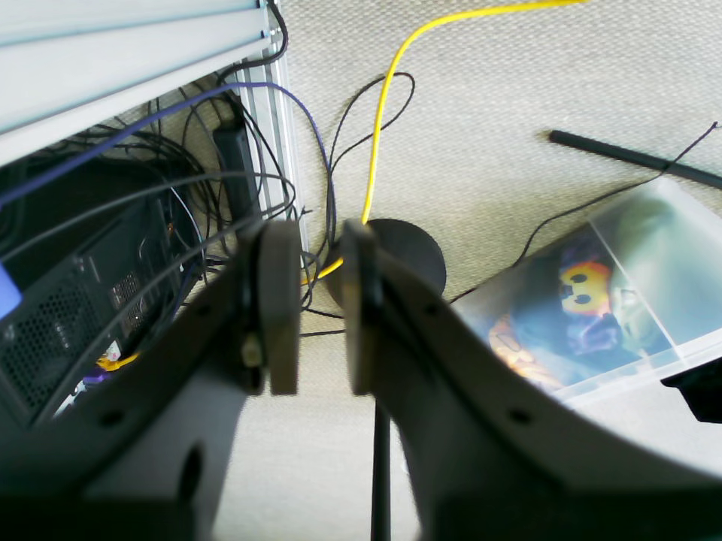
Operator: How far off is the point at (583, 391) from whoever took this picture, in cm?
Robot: 57.2
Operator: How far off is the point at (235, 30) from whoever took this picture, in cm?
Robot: 39.6
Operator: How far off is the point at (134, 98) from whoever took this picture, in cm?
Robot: 24.8
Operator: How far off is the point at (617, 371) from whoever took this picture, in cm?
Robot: 55.3
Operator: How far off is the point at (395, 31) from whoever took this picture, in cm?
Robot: 57.3
